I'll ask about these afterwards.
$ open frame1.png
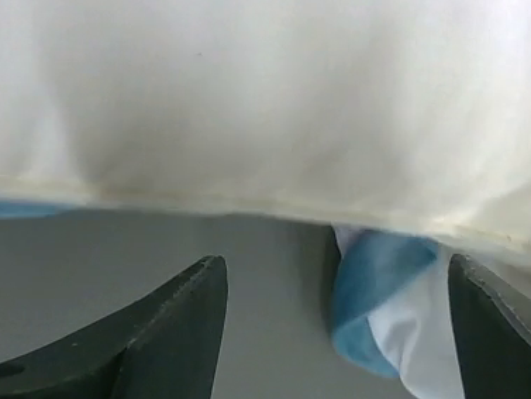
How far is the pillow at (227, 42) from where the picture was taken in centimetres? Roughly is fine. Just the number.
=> 14
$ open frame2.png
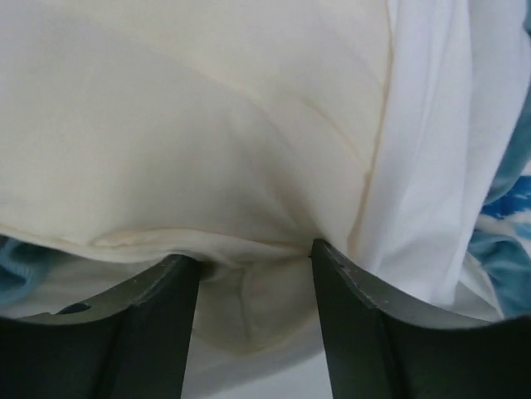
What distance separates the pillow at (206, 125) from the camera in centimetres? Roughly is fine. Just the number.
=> 12
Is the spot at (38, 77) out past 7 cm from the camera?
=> yes
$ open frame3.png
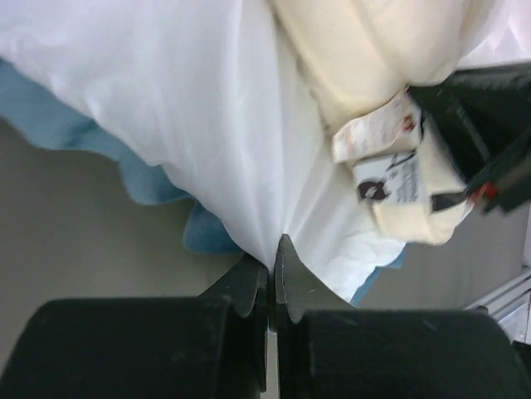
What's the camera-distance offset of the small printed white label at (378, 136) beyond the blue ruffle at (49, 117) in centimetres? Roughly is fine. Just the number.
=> 8
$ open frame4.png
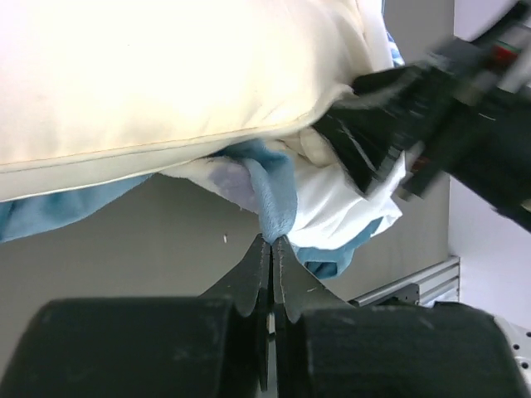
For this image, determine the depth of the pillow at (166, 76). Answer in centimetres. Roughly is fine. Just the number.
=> 18
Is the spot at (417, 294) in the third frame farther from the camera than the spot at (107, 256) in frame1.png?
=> yes
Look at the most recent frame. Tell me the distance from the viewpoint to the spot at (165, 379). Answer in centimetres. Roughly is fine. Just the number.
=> 3
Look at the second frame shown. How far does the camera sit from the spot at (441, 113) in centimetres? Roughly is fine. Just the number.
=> 16
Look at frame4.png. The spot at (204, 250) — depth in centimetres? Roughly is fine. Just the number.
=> 32
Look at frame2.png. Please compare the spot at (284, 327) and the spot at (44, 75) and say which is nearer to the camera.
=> spot at (44, 75)
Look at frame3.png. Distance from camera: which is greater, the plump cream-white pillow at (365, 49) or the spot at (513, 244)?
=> spot at (513, 244)
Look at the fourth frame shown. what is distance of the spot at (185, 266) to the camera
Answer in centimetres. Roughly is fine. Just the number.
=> 30
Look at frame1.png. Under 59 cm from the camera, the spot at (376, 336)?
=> yes
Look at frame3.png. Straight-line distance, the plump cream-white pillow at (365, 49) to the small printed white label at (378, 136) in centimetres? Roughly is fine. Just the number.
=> 6
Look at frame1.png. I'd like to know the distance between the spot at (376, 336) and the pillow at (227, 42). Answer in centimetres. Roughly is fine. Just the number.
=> 16
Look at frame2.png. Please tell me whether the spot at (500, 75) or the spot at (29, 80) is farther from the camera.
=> spot at (500, 75)
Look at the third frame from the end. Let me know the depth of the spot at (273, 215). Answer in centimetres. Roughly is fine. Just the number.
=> 14
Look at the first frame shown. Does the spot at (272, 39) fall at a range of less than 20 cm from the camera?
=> yes
